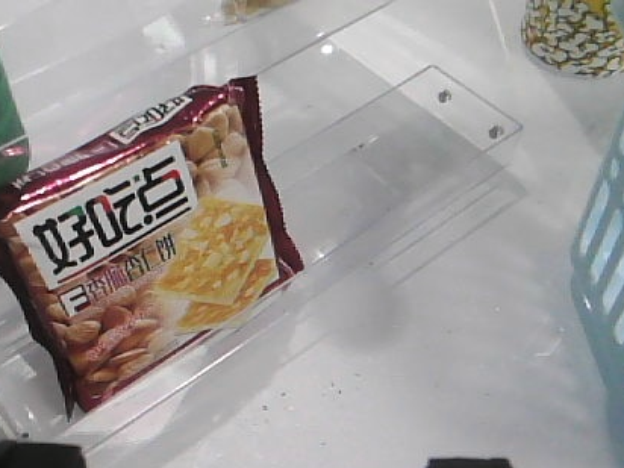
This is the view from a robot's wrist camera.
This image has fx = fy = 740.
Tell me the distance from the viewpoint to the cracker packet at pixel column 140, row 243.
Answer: 33.3 cm
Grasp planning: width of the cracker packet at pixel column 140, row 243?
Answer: 13.3 cm
